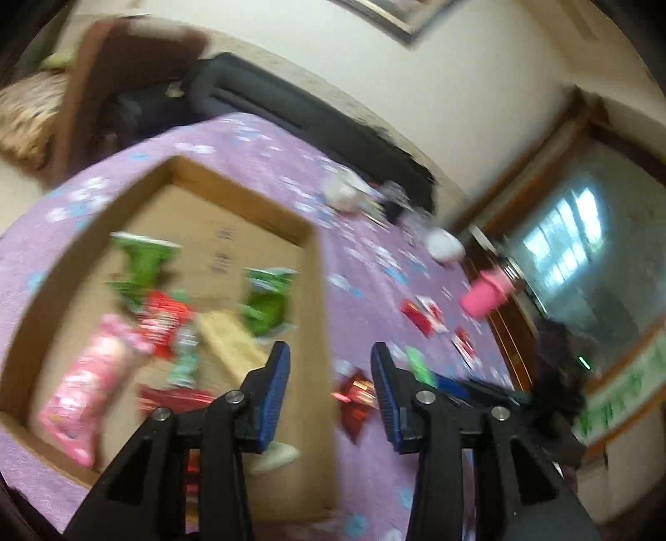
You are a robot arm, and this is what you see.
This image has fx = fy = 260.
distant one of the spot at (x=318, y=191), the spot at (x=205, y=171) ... The spot at (x=318, y=191)
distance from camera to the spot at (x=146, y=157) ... 23 cm
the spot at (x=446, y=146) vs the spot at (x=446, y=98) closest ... The spot at (x=446, y=98)
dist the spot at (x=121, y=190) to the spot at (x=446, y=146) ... 197 cm
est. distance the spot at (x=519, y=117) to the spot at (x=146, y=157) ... 235 cm
